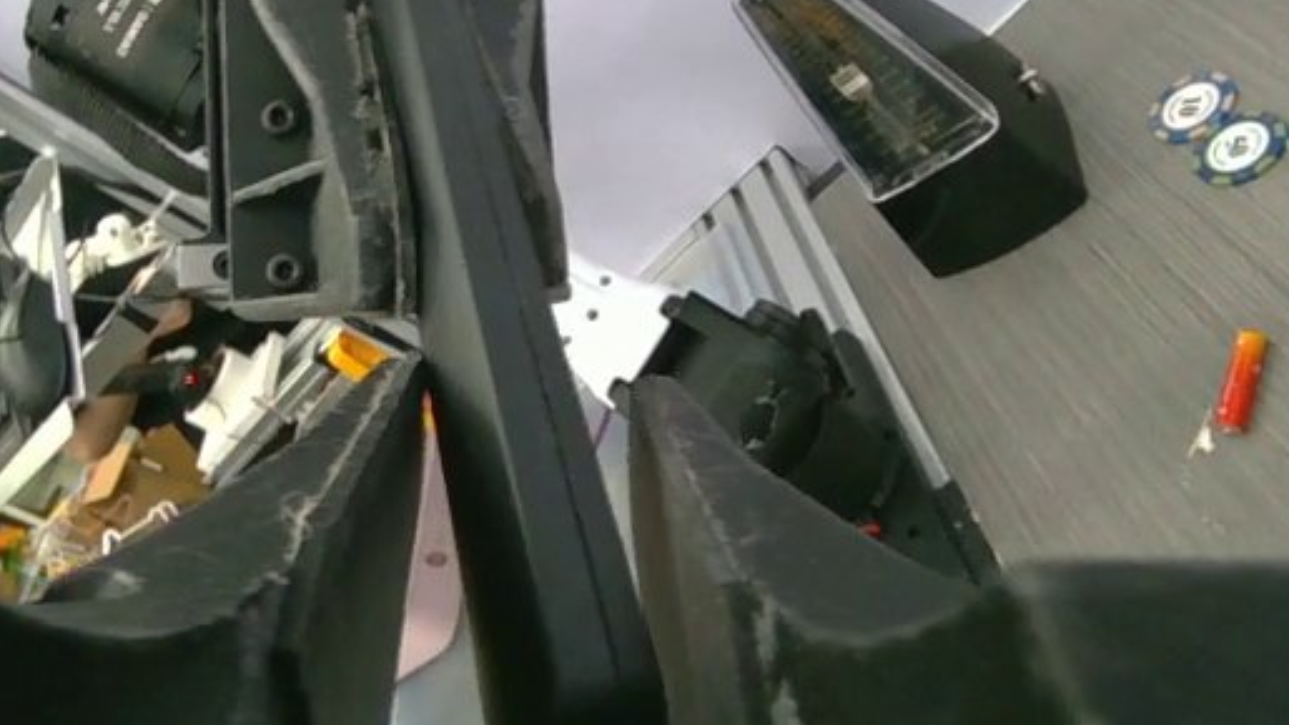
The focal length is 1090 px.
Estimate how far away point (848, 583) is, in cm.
7.4
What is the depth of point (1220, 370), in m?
0.445
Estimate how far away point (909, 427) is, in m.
0.565
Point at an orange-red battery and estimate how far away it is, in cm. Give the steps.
Pixel: (1252, 344)
Edge pixels: (1228, 433), (1252, 333)
Size in pixels = sqrt((1252 - 1228)**2 + (433 - 333)**2) = 103 px
Real size ~ 4.2 cm
Distance from the camera = focal length * real size / size in pixels = 1090 * 4.2 / 103 = 44.4 cm
